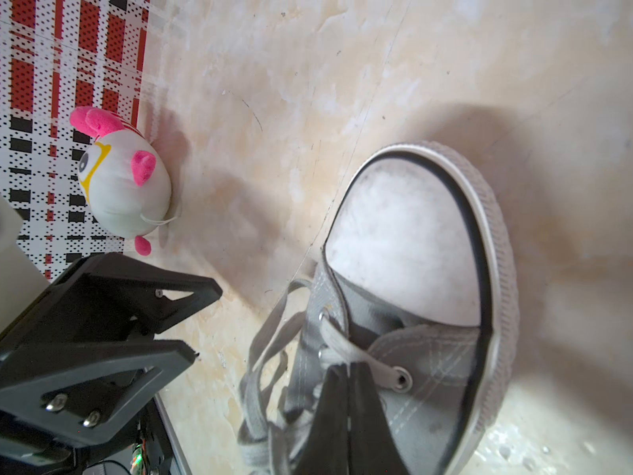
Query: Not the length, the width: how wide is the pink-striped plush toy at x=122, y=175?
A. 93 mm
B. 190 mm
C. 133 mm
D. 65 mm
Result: A
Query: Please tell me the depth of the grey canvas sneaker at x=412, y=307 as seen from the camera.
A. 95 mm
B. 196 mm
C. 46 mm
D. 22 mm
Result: A
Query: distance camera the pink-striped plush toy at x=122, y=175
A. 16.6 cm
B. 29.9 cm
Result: B
